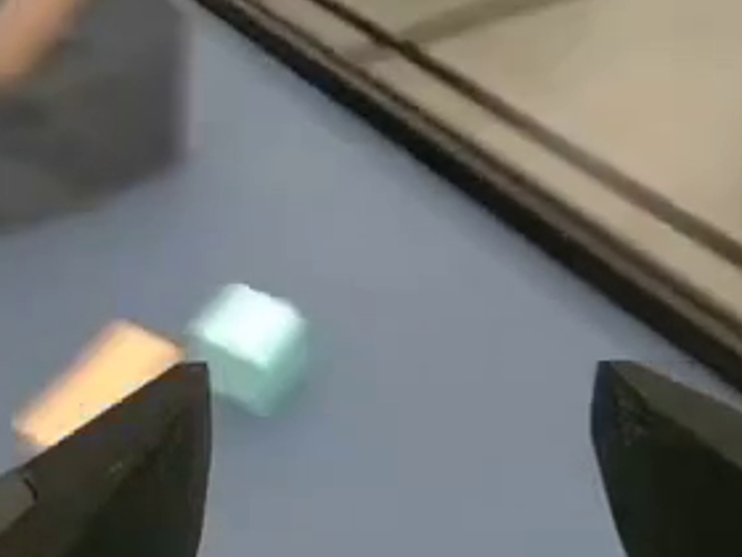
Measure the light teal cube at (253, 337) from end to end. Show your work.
Actual size ≈ 4.1 cm
Edges: (225, 395), (273, 298)
Size in the image = √((273 − 225)² + (395 − 298)²) = 108 px
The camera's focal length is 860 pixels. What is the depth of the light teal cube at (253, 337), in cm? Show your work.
Depth = focal length × actual size / size in the image = 860 × 4.1 / 108 = 32.6 cm
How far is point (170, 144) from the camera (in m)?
0.432
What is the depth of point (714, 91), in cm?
220.3
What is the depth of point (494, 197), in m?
0.420
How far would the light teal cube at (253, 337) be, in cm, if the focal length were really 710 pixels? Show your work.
Depth = focal length × actual size / size in the image = 710 × 4.1 / 108 = 27.0 cm
